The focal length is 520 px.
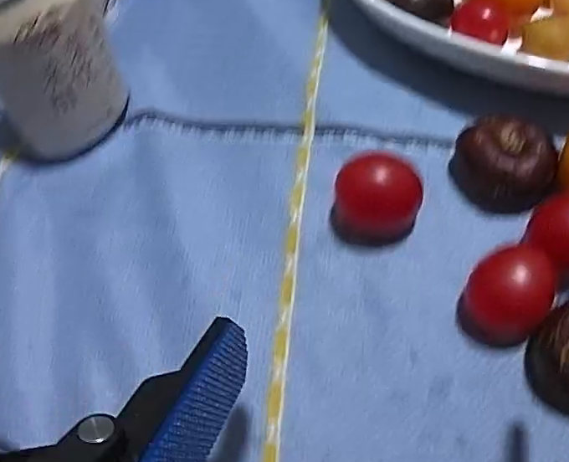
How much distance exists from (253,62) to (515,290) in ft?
0.587

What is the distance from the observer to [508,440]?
0.470 feet

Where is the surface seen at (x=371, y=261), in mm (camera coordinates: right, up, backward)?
(32, -11, -187)

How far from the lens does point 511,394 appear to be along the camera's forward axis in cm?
15.1

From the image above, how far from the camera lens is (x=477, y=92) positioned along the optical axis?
0.749ft

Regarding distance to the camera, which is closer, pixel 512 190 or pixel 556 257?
pixel 556 257

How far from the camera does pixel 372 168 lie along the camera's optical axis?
176mm

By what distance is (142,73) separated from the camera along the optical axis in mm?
267

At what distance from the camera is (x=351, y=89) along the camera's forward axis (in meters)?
0.239

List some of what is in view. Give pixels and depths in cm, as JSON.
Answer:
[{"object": "worktop", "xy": [88, 278], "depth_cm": 19.9}, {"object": "can", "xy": [46, 60], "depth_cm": 19.5}]

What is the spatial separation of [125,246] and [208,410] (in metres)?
0.118

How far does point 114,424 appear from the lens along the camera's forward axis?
0.083m

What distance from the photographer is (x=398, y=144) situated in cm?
21.5

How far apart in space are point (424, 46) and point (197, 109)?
0.369 ft

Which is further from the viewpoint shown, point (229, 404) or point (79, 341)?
point (79, 341)

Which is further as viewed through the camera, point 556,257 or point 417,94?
point 417,94

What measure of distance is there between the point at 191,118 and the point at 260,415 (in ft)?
0.469

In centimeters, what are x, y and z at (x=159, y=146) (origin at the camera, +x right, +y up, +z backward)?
(-6.0, 3.8, -23.5)
